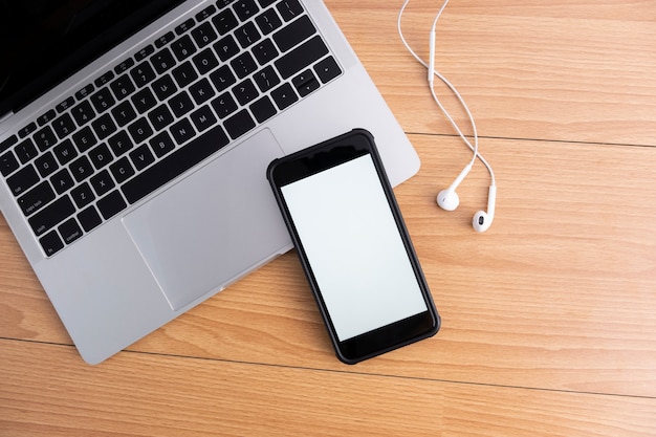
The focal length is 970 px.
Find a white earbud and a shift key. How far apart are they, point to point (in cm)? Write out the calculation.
White earbud: at (451, 193), depth ≈ 74.0 cm
Shift key: at (51, 215), depth ≈ 74.2 cm
Difference in the image plane ≈ 30.5 cm
Depth difference = 74.2 - 74.0 = 0.2 cm
Straight-line distance = sqrt(difference in the image plane^2 + depth difference^2) = sqrt(30.5^2 + 0.2^2) = 30.5 cm
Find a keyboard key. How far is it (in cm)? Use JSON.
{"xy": [175, 165], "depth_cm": 73.6}
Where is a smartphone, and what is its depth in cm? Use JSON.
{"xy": [353, 246], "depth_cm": 73.1}
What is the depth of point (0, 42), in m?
0.69
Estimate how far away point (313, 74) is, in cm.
73.2
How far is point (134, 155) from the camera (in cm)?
73.7
